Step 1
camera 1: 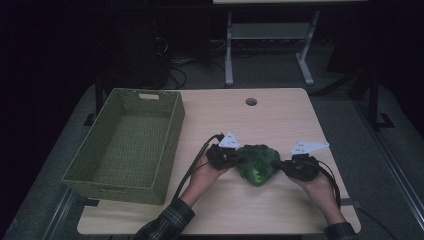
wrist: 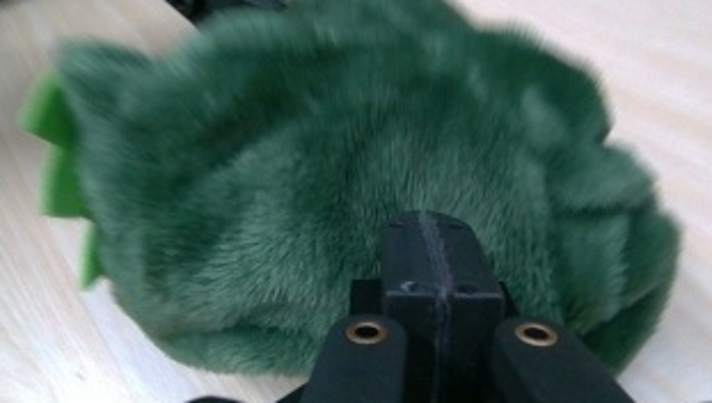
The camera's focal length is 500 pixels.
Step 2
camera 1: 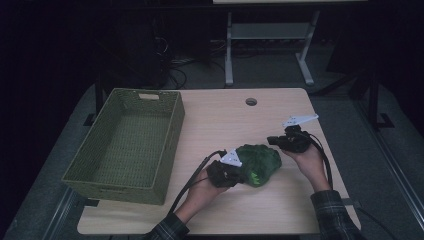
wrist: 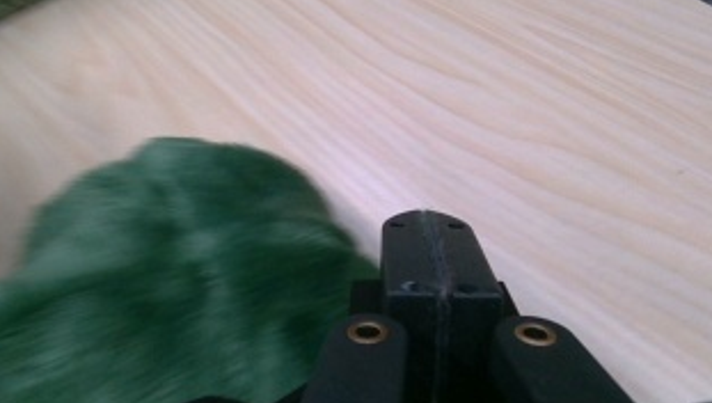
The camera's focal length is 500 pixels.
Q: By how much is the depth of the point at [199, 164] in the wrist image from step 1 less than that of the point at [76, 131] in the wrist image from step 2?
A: 0.126 m
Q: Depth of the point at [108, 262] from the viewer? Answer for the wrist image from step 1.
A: around 0.103 m
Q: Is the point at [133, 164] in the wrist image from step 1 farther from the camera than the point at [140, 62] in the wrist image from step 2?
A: no
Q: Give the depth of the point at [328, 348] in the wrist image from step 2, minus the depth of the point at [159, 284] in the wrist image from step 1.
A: -0.052 m
